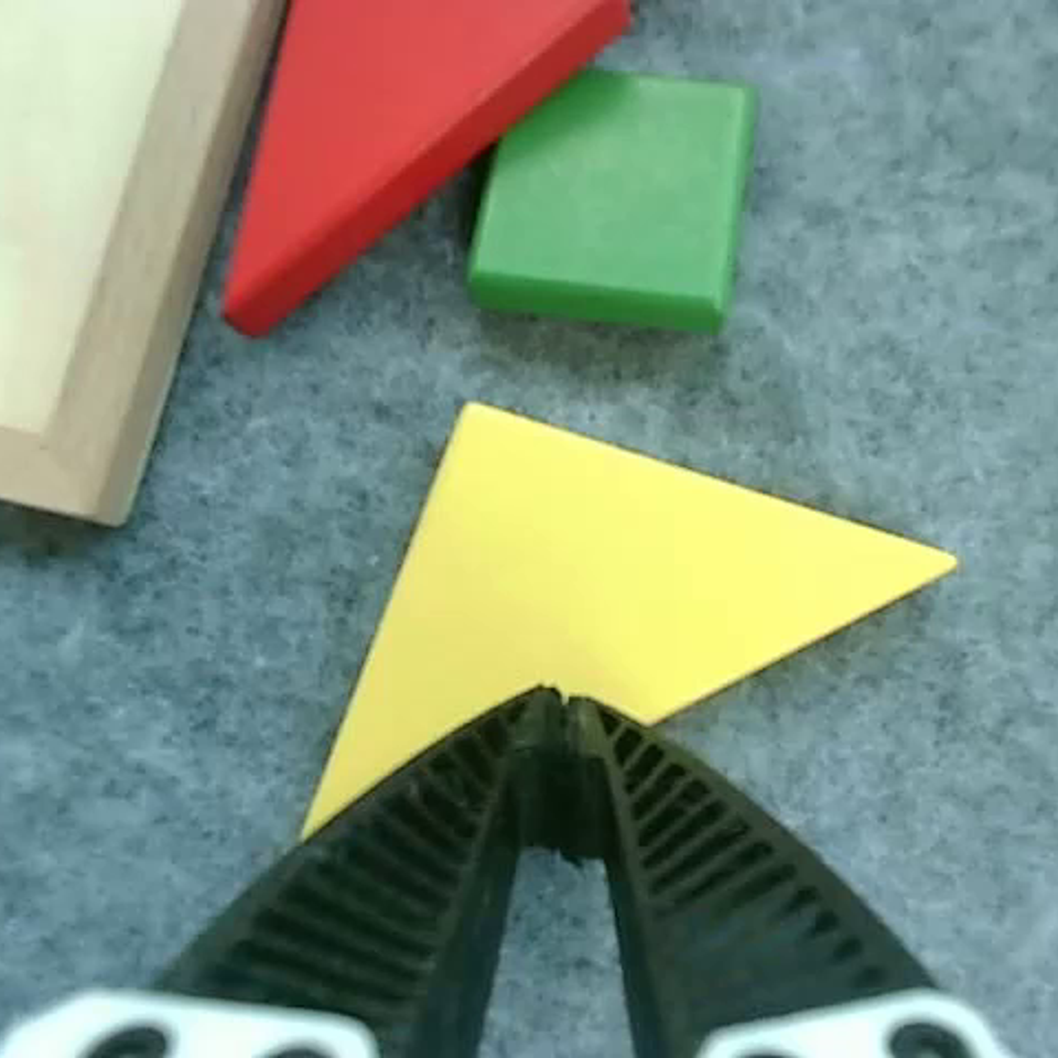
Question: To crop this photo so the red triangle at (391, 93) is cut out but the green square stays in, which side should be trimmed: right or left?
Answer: Left

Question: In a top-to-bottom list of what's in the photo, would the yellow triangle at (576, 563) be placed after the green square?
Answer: Yes

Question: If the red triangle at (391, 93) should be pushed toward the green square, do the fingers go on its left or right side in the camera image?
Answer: Left

